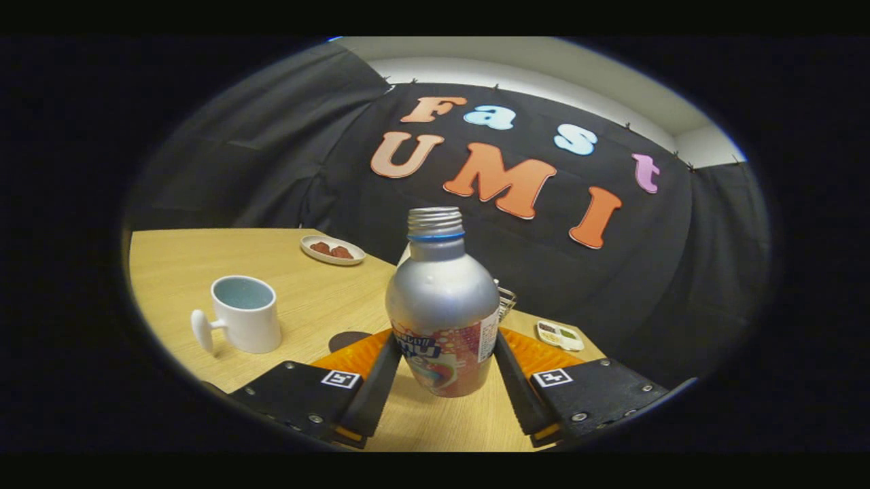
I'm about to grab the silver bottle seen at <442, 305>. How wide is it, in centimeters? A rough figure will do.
6 cm
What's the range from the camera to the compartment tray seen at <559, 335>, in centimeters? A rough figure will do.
58 cm
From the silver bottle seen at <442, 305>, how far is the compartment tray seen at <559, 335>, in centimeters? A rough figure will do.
66 cm
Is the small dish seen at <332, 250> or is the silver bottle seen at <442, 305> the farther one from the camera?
the small dish
